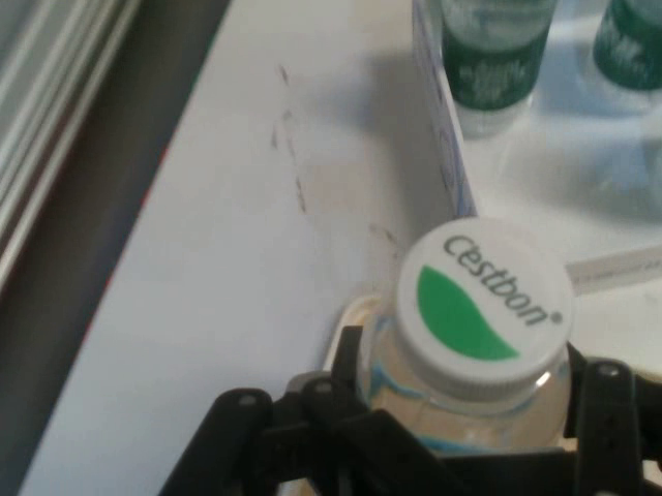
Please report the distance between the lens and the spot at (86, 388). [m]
0.399 metres
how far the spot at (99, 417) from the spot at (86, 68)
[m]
0.276 metres
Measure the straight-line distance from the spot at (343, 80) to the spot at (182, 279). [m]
0.183 metres
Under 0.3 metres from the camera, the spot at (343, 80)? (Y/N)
N
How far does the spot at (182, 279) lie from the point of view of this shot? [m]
0.416 metres
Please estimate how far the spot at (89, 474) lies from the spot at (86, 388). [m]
0.052 metres
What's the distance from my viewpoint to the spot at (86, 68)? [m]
0.501 metres
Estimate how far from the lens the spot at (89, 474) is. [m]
0.380 metres
